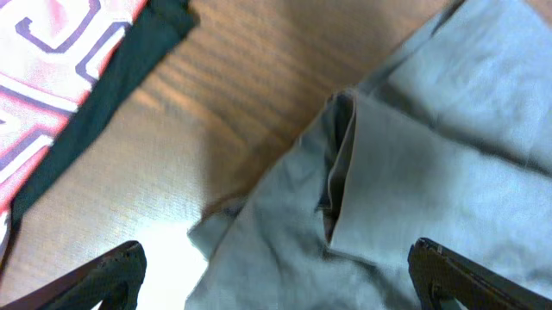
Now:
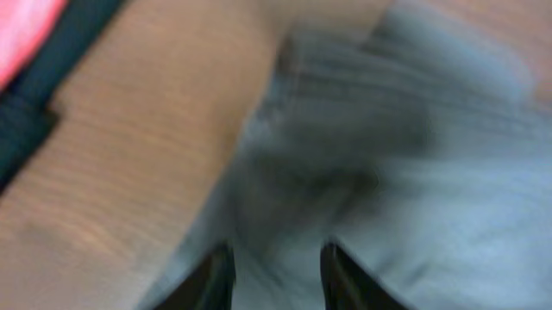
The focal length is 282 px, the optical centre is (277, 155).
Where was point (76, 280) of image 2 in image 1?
[185, 173]
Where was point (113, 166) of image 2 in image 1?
[222, 88]
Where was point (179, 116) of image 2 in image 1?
[279, 58]
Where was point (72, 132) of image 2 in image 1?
[191, 54]
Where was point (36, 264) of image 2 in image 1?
[155, 155]
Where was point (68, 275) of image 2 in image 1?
[179, 168]
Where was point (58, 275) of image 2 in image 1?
[171, 167]
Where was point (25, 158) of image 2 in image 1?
[152, 68]
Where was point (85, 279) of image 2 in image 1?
[193, 173]
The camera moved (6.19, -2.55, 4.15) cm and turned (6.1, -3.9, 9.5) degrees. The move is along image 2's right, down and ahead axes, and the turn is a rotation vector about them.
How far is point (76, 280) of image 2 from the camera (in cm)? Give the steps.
In image 1: (185, 173)
Lens distortion: small
With the camera's turn undone = (185, 173) rotated by (-6.1, 3.9, -9.5) degrees = (211, 216)
Parallax in x = 211 - 76 = 135 px
Pixels from centre = 211 - 277 = -66 px
Depth = (focal length * move right - pixels from centre * move ahead) / parallax = (282 * 6.19 - (-66) * 4.15) / 135 = (1745.58 - (-273.9)) / 135 = 2019.48 / 135 = 15.0 cm
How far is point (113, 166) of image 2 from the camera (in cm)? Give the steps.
In image 1: (222, 88)
Lens distortion: small
With the camera's turn undone = (222, 88) rotated by (-6.1, 3.9, -9.5) degrees = (235, 128)
Parallax in x = 235 - 113 = 122 px
Pixels from centre = 235 - 277 = -42 px
Depth = (focal length * move right - pixels from centre * move ahead) / parallax = (282 * 6.19 - (-42) * 4.15) / 122 = (1745.58 - (-174.3)) / 122 = 1919.88 / 122 = 15.7 cm
